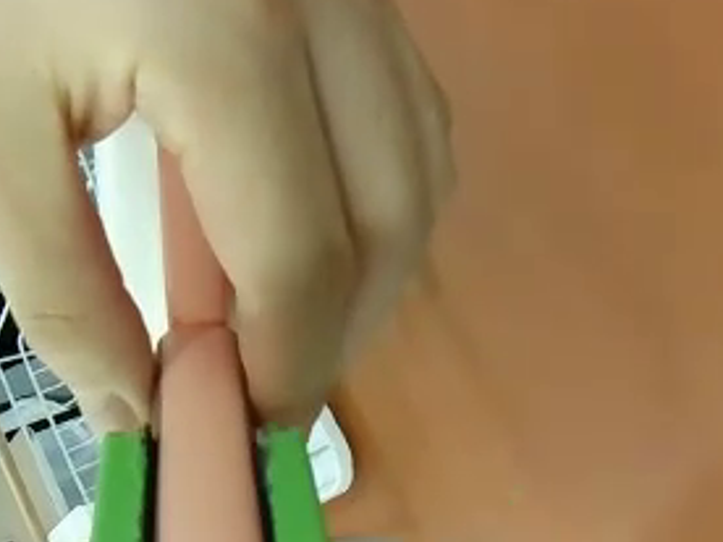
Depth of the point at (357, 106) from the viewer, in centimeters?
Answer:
18.5 cm
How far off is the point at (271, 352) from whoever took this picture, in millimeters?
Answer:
180 mm
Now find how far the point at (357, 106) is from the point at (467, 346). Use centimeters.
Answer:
39.0 cm
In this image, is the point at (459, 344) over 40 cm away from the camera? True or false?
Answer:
true
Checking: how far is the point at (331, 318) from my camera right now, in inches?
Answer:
7.2 in
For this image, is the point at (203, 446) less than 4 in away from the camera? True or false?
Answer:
false
